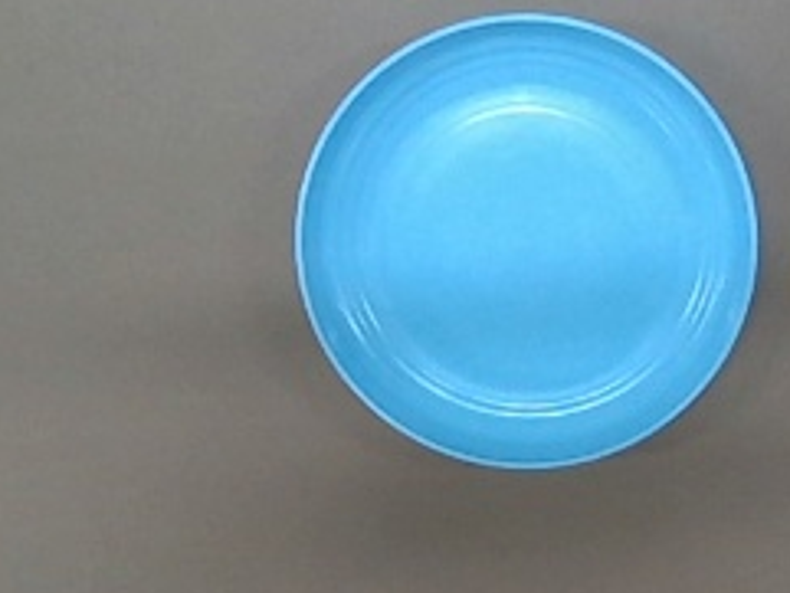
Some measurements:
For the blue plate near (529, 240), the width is 199 mm.
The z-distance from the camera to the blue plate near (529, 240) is 561 mm.
